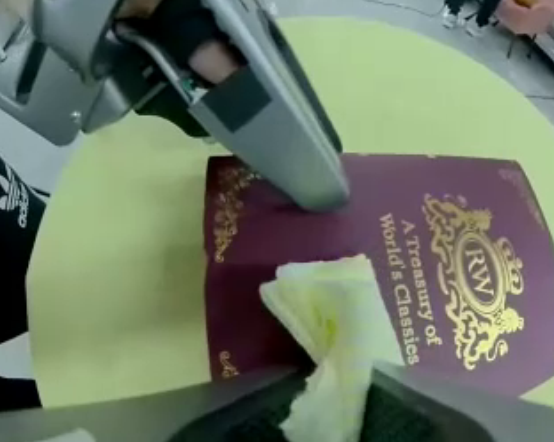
From the camera's point of view, which is nearer: the spot at pixel (416, 15) or the spot at pixel (210, 189)?
the spot at pixel (210, 189)
how far between the spot at pixel (332, 391) and the spot at pixel (242, 141)
about 3.5in
How far back from the lens is the spot at pixel (155, 189)?
about 7.1in
How far away does the spot at pixel (478, 318) sit from the point where this was shot?
about 4.3in
does the spot at pixel (242, 141) sit further than 9in away from the lens
Write 1 for yes and 0 for no.
0
Camera distance of the spot at pixel (375, 203)?
about 5.3in
Using depth, how far is the spot at pixel (155, 189) from the spot at pixel (416, 15)?
about 100.8in
